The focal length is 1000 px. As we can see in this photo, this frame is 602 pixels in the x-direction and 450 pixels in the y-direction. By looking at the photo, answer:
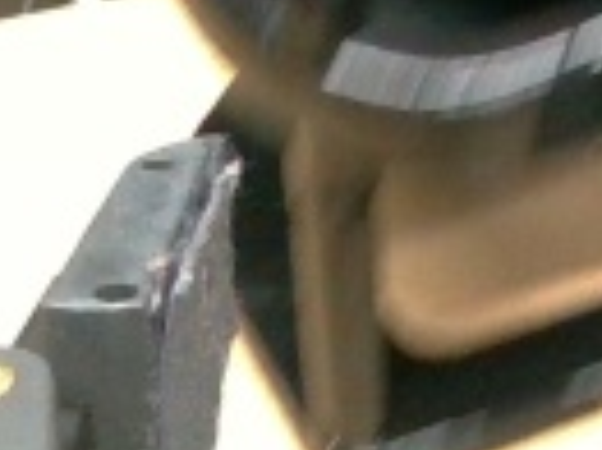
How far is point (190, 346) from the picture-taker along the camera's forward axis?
0.08m

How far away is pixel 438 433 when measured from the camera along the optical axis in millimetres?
231

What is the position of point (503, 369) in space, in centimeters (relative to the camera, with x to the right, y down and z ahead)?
(5.0, 3.5, 24.6)

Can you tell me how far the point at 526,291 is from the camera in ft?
0.94

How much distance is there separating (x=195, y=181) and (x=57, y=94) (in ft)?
1.12

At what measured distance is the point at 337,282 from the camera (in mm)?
199

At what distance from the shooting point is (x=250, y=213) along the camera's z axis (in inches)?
12.26

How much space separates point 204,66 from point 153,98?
1.34 inches

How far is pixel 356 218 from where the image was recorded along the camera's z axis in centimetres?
19.2

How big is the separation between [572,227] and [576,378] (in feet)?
0.27

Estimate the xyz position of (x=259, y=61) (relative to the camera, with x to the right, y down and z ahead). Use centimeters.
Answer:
(-0.7, -2.9, 17.5)

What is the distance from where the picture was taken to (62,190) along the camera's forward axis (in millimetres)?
355

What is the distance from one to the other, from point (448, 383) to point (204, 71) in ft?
0.75

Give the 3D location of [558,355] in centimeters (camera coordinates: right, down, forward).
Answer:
(6.4, 3.2, 24.8)

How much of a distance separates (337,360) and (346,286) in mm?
19

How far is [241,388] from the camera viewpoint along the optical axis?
26.4cm

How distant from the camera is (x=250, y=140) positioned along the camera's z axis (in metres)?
0.35
